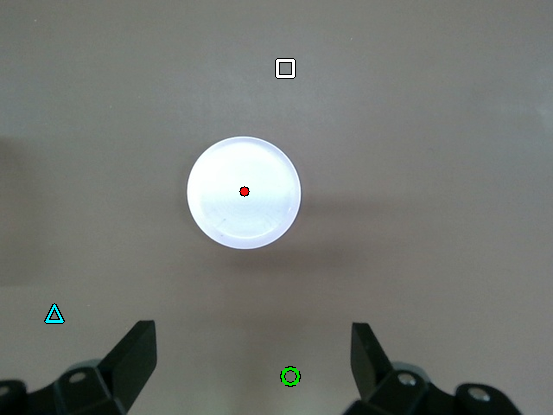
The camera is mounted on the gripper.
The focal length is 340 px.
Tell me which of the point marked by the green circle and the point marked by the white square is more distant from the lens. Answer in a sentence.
Ranking the point marked by the green circle and the point marked by the white square by depth, the farther comes out as the point marked by the green circle.
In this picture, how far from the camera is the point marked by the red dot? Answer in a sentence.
Looking through the camera, the point marked by the red dot is about 559 millimeters away.
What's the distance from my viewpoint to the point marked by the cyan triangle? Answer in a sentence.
The distance from the camera to the point marked by the cyan triangle is 598 millimeters.
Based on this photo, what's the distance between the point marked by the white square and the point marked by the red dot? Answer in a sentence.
A string stretched from the point marked by the white square to the point marked by the red dot would measure 209 millimeters.
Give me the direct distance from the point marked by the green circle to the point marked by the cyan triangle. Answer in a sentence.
The segment joining the point marked by the green circle and the point marked by the cyan triangle has a length of 447 millimeters.
